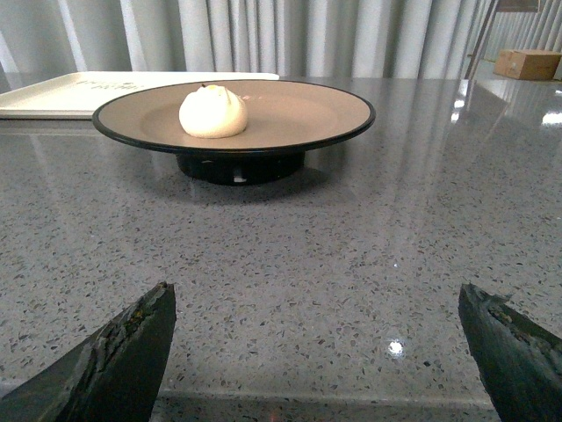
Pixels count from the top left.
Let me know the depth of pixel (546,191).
Depth: 0.267m.
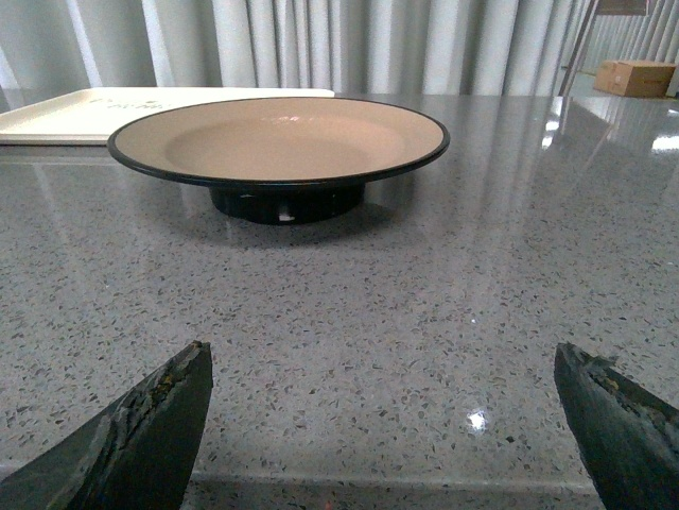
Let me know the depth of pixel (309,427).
Depth: 0.142m.
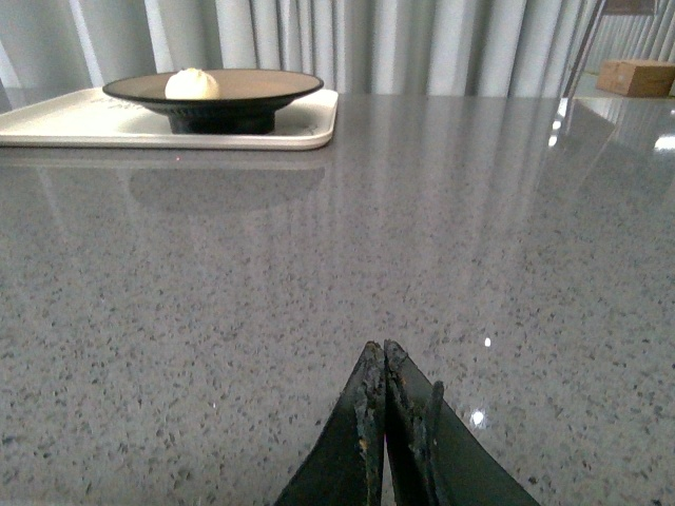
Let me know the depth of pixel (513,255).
Depth: 0.243m.
